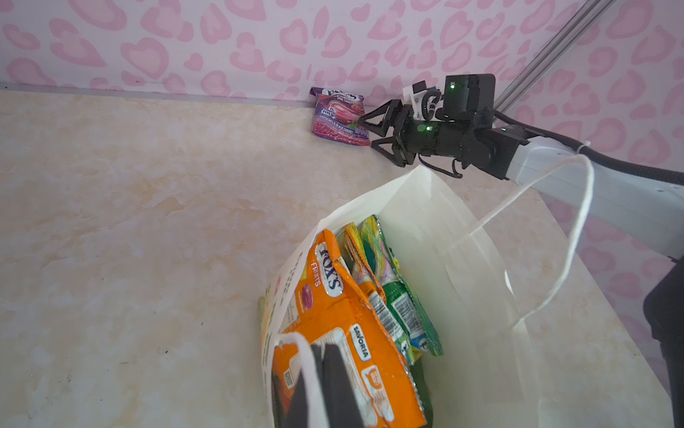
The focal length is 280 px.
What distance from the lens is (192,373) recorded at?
13.35 inches

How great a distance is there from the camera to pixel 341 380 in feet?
0.26

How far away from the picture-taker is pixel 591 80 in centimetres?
68.0

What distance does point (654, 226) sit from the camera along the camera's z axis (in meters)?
0.30

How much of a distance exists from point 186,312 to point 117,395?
0.331 ft

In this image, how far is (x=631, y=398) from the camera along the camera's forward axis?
0.56m

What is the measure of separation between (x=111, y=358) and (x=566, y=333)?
29.01 inches

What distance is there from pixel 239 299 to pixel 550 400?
0.52 metres

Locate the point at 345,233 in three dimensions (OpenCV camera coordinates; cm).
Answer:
(0.2, 1.6, 25.8)

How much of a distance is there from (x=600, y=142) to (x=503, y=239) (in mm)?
325

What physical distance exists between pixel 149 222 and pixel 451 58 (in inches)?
27.88

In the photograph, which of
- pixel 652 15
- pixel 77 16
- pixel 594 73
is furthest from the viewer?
pixel 594 73

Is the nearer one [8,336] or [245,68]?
[8,336]

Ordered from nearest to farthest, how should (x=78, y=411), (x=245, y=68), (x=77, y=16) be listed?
(x=78, y=411), (x=77, y=16), (x=245, y=68)

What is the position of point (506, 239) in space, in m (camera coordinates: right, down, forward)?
(0.350, 0.048, 0.635)

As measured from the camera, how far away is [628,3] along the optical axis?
607 mm

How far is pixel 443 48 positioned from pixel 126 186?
0.68m

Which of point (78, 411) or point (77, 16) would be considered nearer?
point (78, 411)

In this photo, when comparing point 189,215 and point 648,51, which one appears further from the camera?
point 648,51

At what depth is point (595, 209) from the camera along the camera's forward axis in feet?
1.11

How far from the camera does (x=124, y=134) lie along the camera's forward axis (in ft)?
1.46

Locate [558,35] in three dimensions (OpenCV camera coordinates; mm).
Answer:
(520, -404, 697)

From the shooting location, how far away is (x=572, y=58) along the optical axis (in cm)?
70.4
